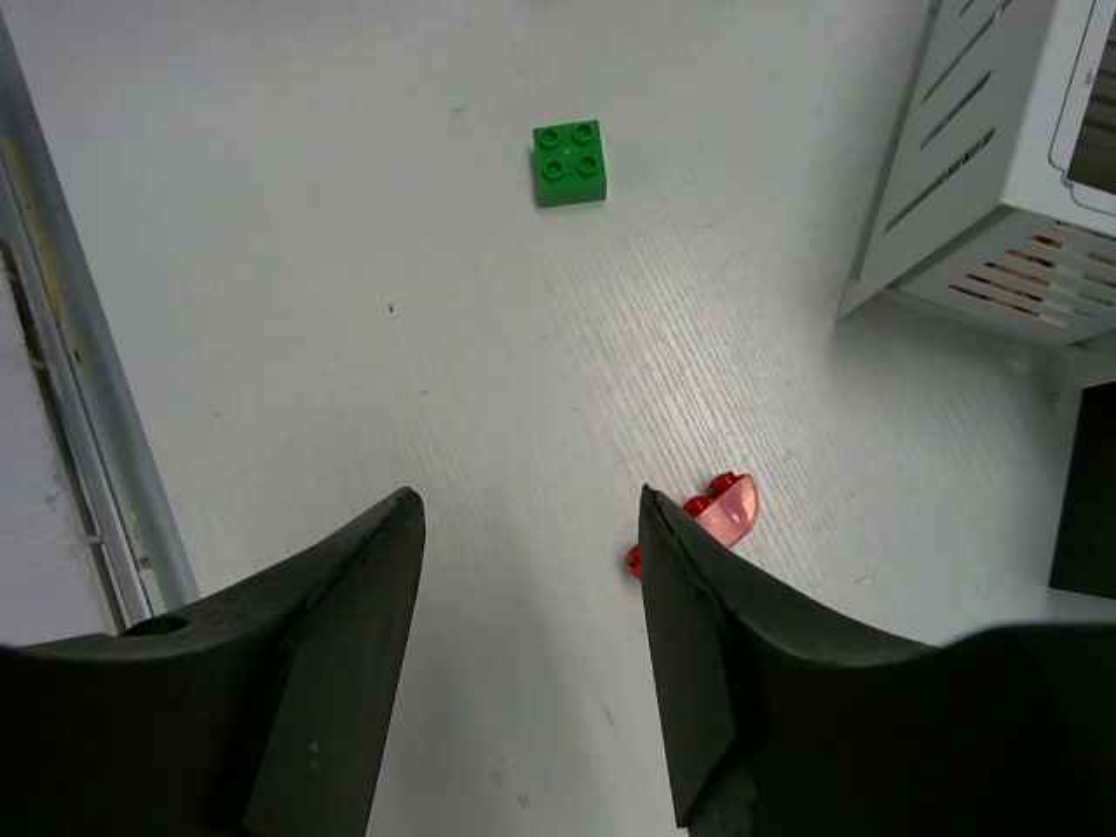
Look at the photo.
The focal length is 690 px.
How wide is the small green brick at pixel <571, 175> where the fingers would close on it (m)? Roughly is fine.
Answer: The small green brick at pixel <571, 175>: about 0.03 m.
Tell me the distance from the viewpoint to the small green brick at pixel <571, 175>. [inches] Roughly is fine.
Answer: That's 13 in.
